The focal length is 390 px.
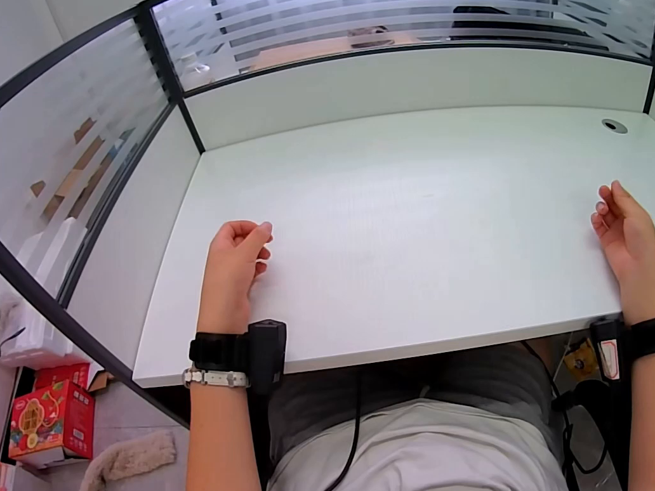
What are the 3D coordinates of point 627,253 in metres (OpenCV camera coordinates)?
(0.334, -0.009, 0.344)

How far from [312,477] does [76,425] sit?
1252mm

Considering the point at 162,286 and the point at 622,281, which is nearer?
the point at 622,281

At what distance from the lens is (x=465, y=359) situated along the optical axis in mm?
492

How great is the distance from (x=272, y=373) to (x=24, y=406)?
4.977 feet

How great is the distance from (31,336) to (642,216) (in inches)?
75.67

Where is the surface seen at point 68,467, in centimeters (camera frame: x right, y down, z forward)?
(-104.3, 79.5, 109.0)

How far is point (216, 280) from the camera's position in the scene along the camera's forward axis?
38.3 cm

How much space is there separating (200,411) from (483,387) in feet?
1.15

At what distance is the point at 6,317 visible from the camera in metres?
1.20

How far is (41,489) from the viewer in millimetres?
998

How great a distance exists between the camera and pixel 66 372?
141.1cm

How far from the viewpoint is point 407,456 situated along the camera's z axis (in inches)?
13.40

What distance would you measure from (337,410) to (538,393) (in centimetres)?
27.6

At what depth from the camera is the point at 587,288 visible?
0.56m

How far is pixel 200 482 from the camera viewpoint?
0.29 metres

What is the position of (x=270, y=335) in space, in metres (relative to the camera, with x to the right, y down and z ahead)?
(-0.054, 0.083, 0.357)

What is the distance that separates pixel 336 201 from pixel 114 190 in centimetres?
39.3

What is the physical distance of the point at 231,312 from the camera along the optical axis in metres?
0.37

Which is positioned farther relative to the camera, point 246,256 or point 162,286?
point 162,286
